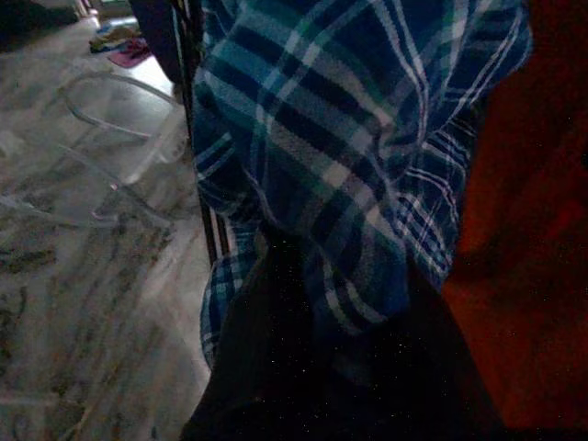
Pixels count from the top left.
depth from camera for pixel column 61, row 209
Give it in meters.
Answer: 1.04 m
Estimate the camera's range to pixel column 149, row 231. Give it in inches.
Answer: 38 in
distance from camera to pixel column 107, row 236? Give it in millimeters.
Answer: 963 mm
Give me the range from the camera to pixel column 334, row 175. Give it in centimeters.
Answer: 6 cm
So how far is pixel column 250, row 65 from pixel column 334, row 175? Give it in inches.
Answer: 1 in
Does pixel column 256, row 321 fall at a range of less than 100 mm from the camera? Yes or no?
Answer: yes
